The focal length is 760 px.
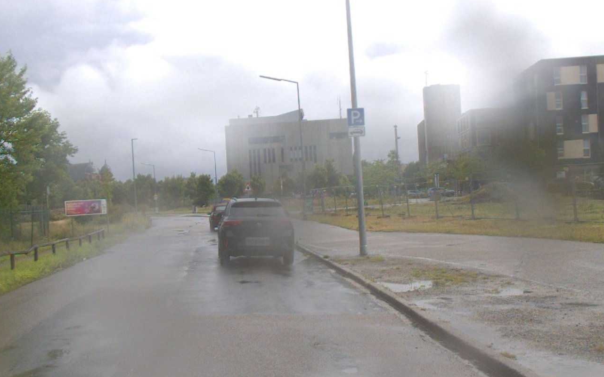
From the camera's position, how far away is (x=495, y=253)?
15.5 m

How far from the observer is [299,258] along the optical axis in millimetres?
17205

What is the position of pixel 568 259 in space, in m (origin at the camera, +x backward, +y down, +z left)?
(-13.61, 1.20, -4.73)

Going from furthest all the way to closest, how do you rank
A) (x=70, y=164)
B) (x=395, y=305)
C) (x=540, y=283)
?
(x=70, y=164)
(x=540, y=283)
(x=395, y=305)

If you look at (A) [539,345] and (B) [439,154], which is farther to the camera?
(B) [439,154]

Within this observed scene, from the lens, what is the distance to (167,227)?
1692 centimetres

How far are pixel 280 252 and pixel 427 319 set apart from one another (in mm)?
8189

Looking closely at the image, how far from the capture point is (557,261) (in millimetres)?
13500

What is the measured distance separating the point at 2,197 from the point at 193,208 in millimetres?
16444

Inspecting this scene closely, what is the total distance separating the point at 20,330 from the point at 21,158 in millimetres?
34523

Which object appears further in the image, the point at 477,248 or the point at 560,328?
the point at 477,248

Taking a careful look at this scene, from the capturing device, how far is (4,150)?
34206 mm

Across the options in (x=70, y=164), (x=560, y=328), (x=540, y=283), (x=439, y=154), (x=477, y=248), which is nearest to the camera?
(x=560, y=328)

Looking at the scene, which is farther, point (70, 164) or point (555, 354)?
point (70, 164)

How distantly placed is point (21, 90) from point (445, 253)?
24823mm

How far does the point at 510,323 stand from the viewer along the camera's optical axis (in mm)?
8511

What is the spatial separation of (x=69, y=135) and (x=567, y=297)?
37407 mm

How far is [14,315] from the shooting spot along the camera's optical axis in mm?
10279

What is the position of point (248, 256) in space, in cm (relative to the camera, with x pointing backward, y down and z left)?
(-1712, 147, 120)

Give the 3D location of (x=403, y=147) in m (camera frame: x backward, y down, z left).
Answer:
(-18.47, -0.95, -2.45)

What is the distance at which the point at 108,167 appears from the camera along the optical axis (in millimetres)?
76278

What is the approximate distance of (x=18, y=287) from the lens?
14.8 meters

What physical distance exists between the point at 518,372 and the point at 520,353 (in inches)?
19.5
